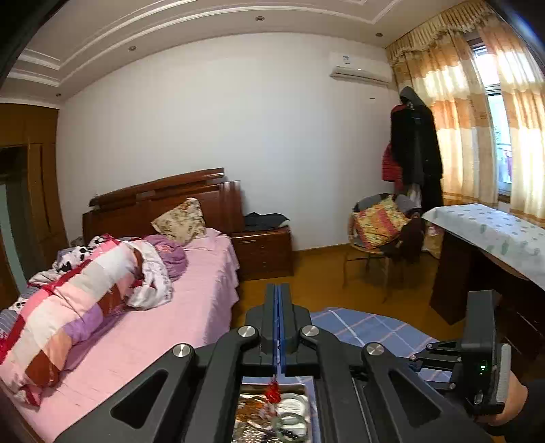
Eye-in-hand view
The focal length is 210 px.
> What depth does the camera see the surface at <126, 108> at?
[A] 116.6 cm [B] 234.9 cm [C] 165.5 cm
[C] 165.5 cm
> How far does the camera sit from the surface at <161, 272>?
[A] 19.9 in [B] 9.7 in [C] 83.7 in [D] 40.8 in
[D] 40.8 in
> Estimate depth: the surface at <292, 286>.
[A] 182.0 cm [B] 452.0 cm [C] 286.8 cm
[A] 182.0 cm
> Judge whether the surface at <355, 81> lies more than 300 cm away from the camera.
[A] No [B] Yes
[A] No
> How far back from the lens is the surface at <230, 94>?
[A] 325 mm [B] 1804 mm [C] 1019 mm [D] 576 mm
[B] 1804 mm
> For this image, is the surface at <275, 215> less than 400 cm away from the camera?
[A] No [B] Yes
[B] Yes
